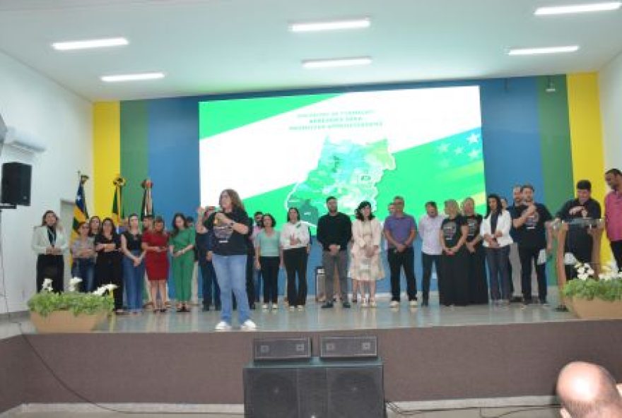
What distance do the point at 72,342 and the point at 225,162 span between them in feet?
17.3

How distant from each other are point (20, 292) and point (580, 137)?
829cm

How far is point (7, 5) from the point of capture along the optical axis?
604cm

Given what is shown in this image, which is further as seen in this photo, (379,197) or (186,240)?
(379,197)

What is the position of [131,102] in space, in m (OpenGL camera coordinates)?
(-2.98, 1.78, -9.84)

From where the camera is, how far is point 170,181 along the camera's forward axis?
31.6 feet

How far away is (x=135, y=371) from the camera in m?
4.20

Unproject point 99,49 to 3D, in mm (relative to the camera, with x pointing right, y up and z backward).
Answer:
(-2668, 2009, -7484)

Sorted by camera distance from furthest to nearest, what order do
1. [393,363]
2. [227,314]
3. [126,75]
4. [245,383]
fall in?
[126,75]
[227,314]
[393,363]
[245,383]

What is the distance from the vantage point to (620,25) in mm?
7316

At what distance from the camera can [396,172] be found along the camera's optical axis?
354 inches

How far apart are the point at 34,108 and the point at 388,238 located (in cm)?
521

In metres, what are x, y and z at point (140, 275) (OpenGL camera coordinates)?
(-2.02, -0.78, -7.03)

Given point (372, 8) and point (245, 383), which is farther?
point (372, 8)

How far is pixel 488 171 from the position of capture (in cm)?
918

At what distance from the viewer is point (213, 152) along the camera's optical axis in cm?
928

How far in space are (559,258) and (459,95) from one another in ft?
14.1

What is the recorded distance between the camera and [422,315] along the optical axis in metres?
5.40

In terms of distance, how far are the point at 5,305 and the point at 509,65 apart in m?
7.53

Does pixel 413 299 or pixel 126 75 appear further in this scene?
pixel 126 75

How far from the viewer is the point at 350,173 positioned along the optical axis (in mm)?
9094

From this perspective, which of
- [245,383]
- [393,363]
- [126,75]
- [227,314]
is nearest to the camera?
[245,383]

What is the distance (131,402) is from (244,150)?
5538mm
